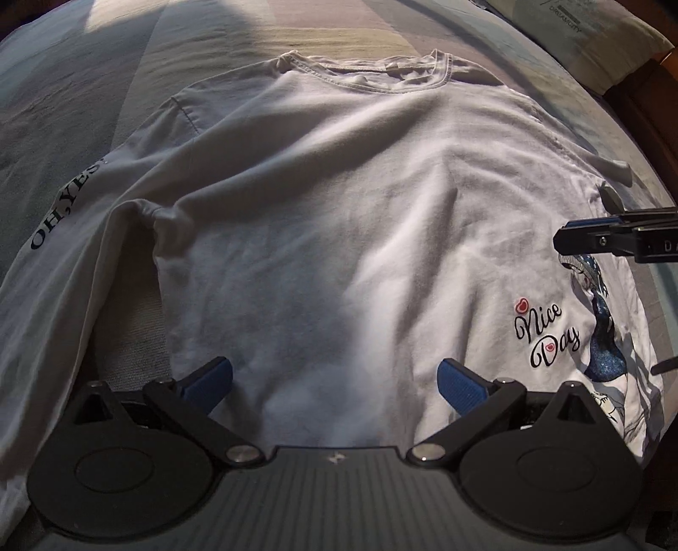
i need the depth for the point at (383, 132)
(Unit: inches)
About 9.6 inches from the camera.

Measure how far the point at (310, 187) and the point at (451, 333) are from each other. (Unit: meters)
Roughly 0.134 meters.

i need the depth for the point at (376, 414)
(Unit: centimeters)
Its depth is about 16.0 centimeters.

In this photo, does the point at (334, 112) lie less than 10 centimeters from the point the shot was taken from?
No.

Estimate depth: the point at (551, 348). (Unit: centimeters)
I'd say 19.6 centimeters.

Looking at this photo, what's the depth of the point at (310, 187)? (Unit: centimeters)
Its depth is about 21.0 centimeters.

